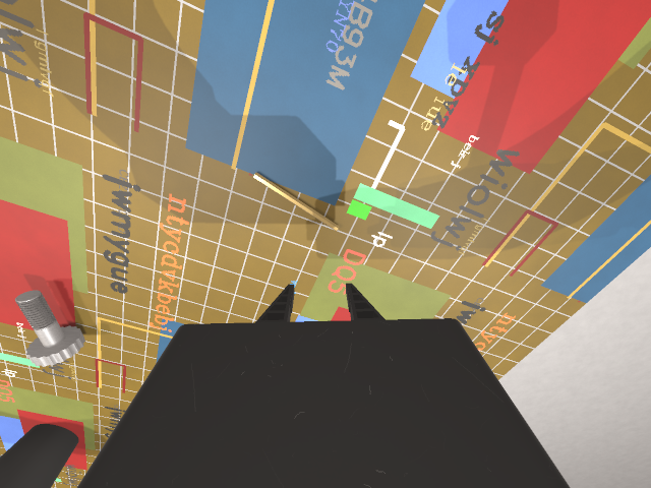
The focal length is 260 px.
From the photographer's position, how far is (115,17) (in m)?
0.149

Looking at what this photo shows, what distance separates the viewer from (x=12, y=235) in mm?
216

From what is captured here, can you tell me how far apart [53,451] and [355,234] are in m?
0.489

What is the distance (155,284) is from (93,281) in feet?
0.187

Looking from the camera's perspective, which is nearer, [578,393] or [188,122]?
[188,122]

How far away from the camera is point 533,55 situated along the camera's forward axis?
0.156 meters

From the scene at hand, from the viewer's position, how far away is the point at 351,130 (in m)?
0.176

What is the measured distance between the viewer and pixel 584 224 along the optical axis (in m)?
0.208

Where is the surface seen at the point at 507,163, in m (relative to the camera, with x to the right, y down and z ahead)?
(0.131, -0.059, 0.186)

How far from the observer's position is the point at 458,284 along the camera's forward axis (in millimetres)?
237

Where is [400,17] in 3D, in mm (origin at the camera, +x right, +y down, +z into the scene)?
(43, -131, 148)

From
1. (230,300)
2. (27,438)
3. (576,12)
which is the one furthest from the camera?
(27,438)

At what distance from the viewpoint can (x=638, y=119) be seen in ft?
0.564

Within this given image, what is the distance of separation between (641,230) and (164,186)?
383 millimetres

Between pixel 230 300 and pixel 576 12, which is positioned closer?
pixel 576 12

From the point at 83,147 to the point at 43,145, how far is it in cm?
2.9

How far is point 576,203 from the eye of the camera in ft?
0.655
